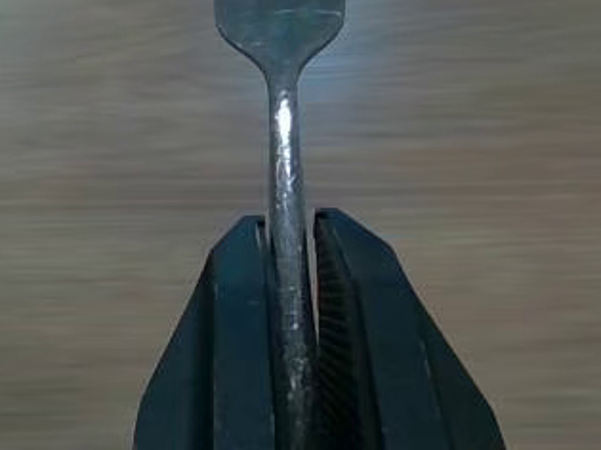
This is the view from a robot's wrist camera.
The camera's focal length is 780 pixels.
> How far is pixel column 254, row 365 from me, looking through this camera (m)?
0.077
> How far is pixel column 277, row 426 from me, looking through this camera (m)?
0.076
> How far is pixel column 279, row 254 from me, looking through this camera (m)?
0.098
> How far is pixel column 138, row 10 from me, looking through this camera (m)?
0.306
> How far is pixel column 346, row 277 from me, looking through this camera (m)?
0.089
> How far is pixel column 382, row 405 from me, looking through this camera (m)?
0.074
